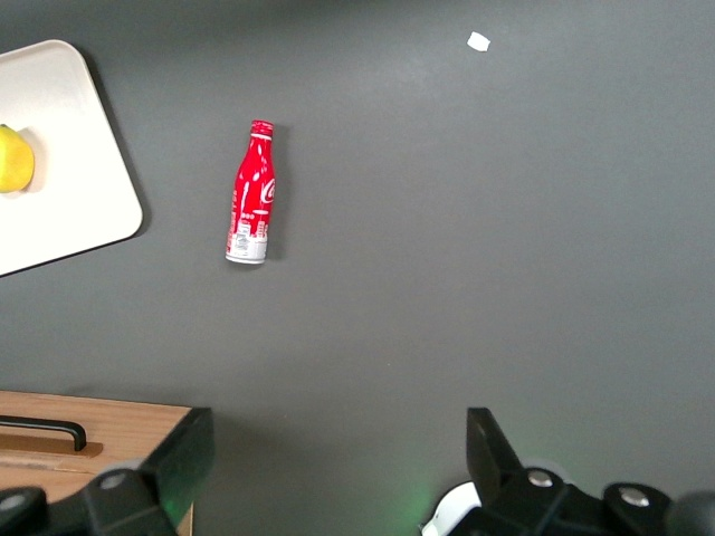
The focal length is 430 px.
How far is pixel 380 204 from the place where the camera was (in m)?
0.613

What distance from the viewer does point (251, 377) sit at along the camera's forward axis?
25.24 inches

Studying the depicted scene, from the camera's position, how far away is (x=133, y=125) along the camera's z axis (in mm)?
589

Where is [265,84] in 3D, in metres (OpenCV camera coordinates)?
(-0.132, -0.251, 0.583)

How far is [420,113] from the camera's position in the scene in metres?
0.593

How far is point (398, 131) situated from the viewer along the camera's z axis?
0.597 meters

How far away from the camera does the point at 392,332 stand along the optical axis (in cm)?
63.8

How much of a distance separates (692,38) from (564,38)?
0.177 meters

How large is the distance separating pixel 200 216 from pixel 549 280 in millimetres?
514

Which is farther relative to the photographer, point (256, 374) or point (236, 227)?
point (256, 374)

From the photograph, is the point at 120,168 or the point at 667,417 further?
the point at 667,417

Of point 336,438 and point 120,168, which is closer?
point 120,168

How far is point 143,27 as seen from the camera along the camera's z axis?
56.7cm

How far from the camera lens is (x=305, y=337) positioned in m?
0.635

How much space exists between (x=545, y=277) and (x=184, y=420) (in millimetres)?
598

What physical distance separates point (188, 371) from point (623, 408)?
2.192ft

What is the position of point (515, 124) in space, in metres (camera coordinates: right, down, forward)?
(0.214, -0.202, 0.599)

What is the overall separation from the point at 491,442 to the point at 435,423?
58.4cm

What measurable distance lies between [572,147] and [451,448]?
1.574 feet

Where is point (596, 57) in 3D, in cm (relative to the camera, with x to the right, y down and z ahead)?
(32.2, -29.2, 58.8)

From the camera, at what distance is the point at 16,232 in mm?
600
